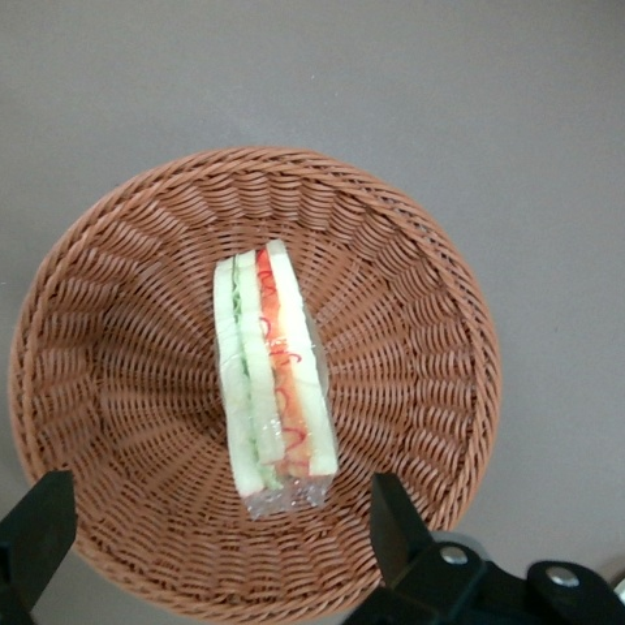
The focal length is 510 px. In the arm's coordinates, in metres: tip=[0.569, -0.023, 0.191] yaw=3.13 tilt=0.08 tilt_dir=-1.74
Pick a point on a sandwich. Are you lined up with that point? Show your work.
Sandwich: pixel (274, 378)
Going straight down, the gripper lands at: (235, 415)
Error right in the image ≈ 0.019 m
Error up in the image ≈ 0.016 m
Image right, in the arm's axes = (cos(yaw), sin(yaw)) = (cos(3.13), sin(3.13)) = (-1.000, 0.012)
Image up, in the arm's axes = (-sin(yaw), cos(yaw)) = (-0.012, -1.000)
Move = error right × image right + error up × image up = 0.019 × (-1.000, 0.012) + 0.016 × (-0.012, -1.000) = (-0.019, -0.016) m
Target = tip + move = (0.569, -0.023) + (-0.019, -0.016) = (0.550, -0.039) m
Distance to move = √((-0.019)² + (-0.016)²) = 0.025 m
Lined up (within 0.02 m)? 0.025 ≥ 0.02, so no
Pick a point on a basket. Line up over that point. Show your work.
Basket: pixel (106, 339)
Going straight down, the gripper lands at: (235, 415)
Error right in the image ≈ -0.090 m
Error up in the image ≈ 0.025 m
Image right, in the arm's axes = (cos(yaw), sin(yaw)) = (cos(3.13), sin(3.13)) = (-1.000, 0.012)
Image up, in the arm's axes = (-sin(yaw), cos(yaw)) = (-0.012, -1.000)
Move = error right × image right + error up × image up = -0.090 × (-1.000, 0.012) + 0.025 × (-0.012, -1.000) = (0.090, -0.026) m
Target = tip + move = (0.569, -0.023) + (0.090, -0.026) = (0.659, -0.049) m
Distance to move = √(0.090² + (-0.026)²) = 0.094 m
Already lined up (within 0.02 m)? 0.094 ≥ 0.02, so no
